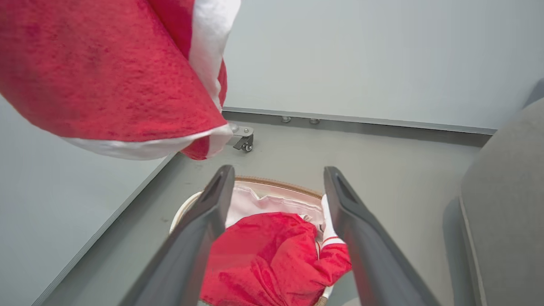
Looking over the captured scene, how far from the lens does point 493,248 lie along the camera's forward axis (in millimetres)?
296

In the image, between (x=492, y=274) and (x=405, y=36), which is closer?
(x=492, y=274)

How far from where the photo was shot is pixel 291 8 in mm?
557

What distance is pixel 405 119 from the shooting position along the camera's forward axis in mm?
645

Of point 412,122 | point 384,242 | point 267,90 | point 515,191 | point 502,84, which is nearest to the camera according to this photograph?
point 384,242

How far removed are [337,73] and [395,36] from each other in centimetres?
16.0

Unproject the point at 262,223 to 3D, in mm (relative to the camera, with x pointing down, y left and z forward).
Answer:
(155, 19, 493)

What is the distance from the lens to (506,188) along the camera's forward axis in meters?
0.291

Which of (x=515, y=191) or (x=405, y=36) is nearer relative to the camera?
(x=515, y=191)

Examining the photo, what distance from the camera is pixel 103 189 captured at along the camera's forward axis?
0.534 metres

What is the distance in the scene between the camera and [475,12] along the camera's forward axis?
17.17 inches

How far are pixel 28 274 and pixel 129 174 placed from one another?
0.276 meters

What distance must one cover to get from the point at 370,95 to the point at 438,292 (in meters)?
0.483

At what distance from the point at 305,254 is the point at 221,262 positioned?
12.8 centimetres

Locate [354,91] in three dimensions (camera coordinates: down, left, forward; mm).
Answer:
(-177, -239, 646)

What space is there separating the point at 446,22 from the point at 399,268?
61.4 centimetres

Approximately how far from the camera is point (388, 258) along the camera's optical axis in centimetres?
6.3

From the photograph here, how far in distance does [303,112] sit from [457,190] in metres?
0.473

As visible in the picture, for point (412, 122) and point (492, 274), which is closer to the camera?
point (492, 274)

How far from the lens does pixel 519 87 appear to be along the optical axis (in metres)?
0.491

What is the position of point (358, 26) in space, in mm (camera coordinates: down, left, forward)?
(-303, -207, 531)

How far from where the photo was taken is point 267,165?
72.0 cm

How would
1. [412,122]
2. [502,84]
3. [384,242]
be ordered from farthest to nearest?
[412,122]
[502,84]
[384,242]
